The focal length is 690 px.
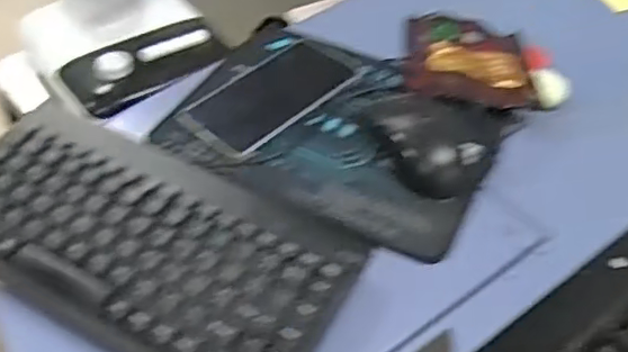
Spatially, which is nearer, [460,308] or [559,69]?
[460,308]

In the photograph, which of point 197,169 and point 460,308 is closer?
point 460,308

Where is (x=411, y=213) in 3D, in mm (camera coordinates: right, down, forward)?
(72, 27, 515)

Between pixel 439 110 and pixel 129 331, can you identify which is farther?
pixel 439 110

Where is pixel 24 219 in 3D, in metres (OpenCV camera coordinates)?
(-0.200, 0.030, 0.463)

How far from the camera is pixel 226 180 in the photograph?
51.2 centimetres

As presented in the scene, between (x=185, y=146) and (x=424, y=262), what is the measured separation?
0.210m

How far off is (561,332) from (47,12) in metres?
0.927

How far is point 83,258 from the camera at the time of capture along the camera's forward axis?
44.3 centimetres

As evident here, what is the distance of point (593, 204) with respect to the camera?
52.6 cm

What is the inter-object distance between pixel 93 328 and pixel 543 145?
1.231 feet

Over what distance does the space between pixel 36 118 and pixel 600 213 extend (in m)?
0.433

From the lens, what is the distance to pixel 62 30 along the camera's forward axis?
1085 millimetres

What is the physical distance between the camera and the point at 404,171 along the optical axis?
0.538 metres

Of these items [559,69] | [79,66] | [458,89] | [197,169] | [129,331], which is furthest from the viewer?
[79,66]

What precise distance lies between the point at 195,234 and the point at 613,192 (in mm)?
317

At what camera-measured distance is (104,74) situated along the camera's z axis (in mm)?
950

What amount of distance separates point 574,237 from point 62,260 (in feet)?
1.175

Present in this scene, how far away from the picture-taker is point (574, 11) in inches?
28.93

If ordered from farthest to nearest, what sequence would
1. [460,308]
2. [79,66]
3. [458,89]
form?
[79,66], [458,89], [460,308]

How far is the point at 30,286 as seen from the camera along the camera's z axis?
430 millimetres

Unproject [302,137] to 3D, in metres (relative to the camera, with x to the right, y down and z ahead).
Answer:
(-0.010, -0.032, 0.566)

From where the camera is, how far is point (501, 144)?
0.568m
